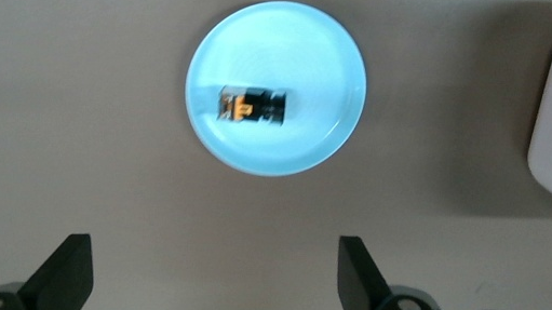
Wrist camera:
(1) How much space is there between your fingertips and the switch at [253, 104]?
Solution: 0.260 m
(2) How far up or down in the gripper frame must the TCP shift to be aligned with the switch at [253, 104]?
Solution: up by 0.036 m
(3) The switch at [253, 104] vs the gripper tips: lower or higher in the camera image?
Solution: higher
